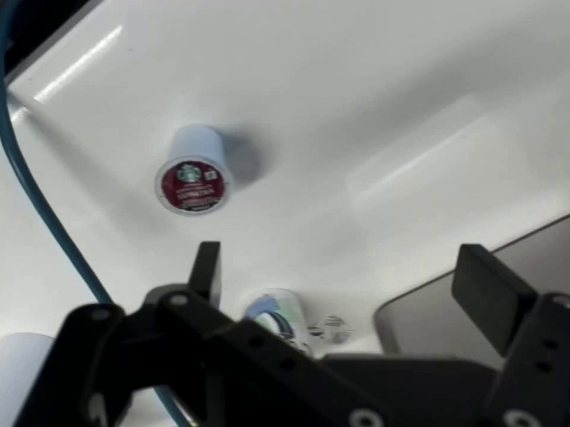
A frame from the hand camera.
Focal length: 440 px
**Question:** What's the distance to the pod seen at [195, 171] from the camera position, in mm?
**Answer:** Looks like 260 mm.

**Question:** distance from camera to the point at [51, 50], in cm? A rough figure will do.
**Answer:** Close to 25 cm.

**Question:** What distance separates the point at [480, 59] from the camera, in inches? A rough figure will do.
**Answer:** The point at [480, 59] sits about 11 in away.

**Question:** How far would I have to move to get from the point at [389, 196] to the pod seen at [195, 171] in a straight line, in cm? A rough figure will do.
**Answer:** Looks like 17 cm.

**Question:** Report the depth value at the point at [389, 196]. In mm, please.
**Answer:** About 365 mm from the camera.

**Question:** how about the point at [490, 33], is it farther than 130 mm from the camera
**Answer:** yes

